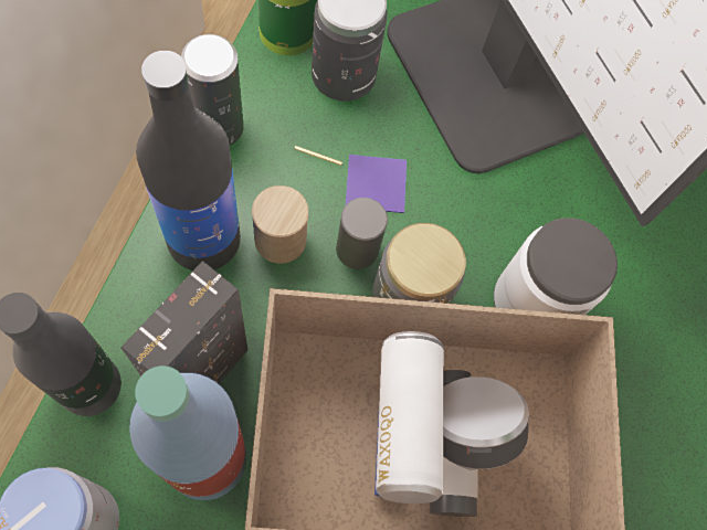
**Which is further into the scene, the jar seen at (421, 265) or the surface at (45, 361)?
Options: the surface at (45, 361) | the jar seen at (421, 265)**
the jar seen at (421, 265)

**The surface at (12, 462) is further than the bottle seen at (59, 356) by how much?
Options: 0.248 metres | 0.065 metres | 0.127 metres**
0.127 metres

**Who is nearer to the camera, the can seen at (483, 423) or the surface at (42, 122)?
Options: the can seen at (483, 423) | the surface at (42, 122)**
the can seen at (483, 423)

**Which is the more distant of the surface at (103, 264) and the surface at (540, 293)?
Options: the surface at (103, 264) | the surface at (540, 293)**
the surface at (103, 264)

**Is the surface at (460, 41) less than 2 metres out from the lens?
Options: No | Yes**
Yes

**What distance separates the surface at (538, 109) from the camera?
Options: 0.513 metres | 0.915 metres | 1.634 metres**
0.915 metres

